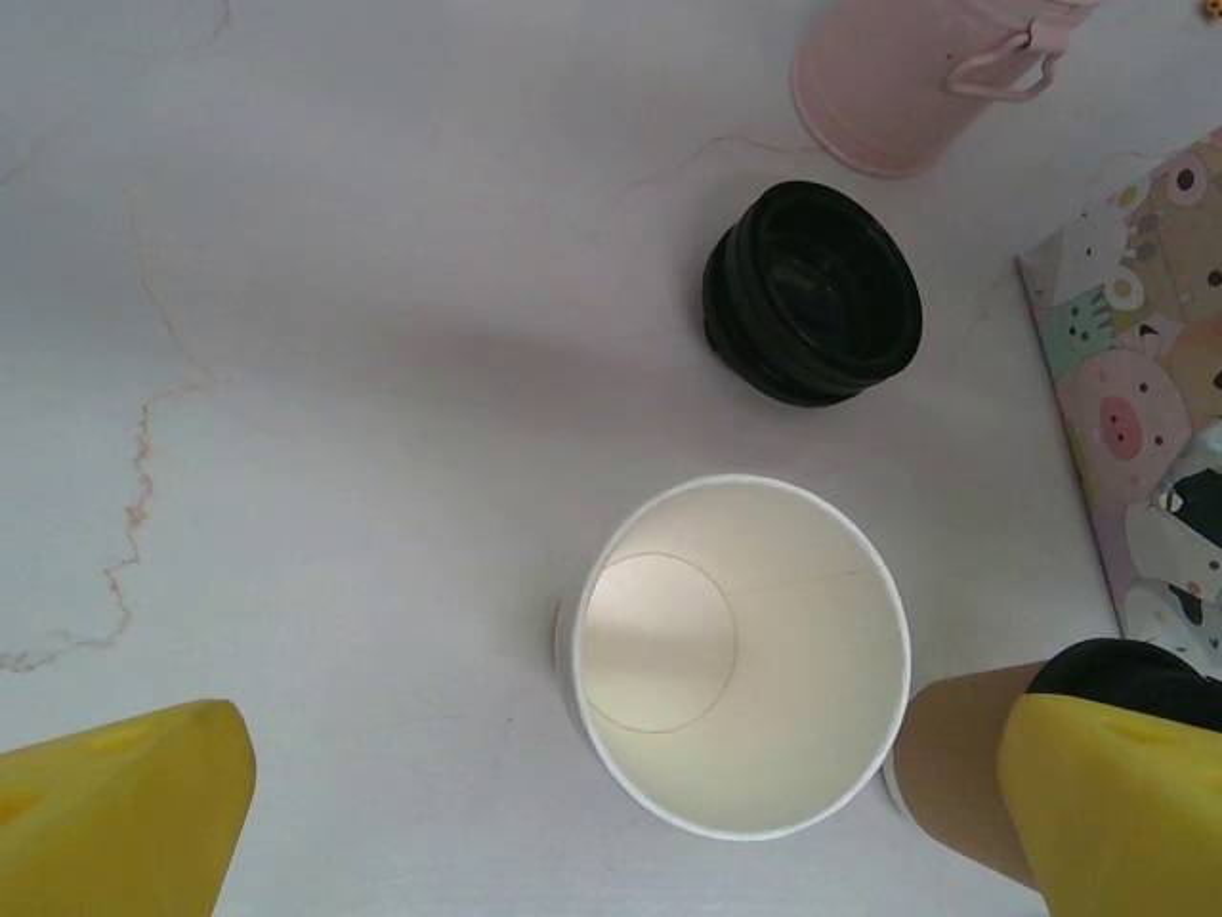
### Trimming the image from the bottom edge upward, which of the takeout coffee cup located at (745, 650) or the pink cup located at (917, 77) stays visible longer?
the pink cup

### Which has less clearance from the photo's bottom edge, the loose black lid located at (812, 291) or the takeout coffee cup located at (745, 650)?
the takeout coffee cup

